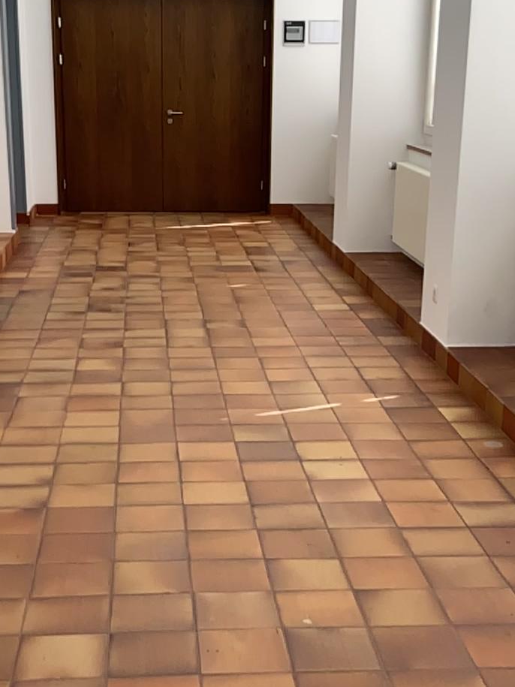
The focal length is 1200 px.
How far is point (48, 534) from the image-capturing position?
13.1 ft

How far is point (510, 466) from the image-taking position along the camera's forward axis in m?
4.76

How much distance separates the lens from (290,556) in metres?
3.88

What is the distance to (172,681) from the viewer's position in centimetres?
308

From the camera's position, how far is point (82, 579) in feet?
12.0
